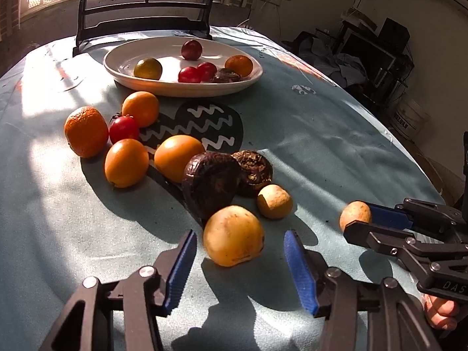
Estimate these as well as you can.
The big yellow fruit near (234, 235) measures 1.5 in across.
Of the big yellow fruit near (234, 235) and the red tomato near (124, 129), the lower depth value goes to the big yellow fruit.
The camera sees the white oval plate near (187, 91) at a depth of 8.0 in.
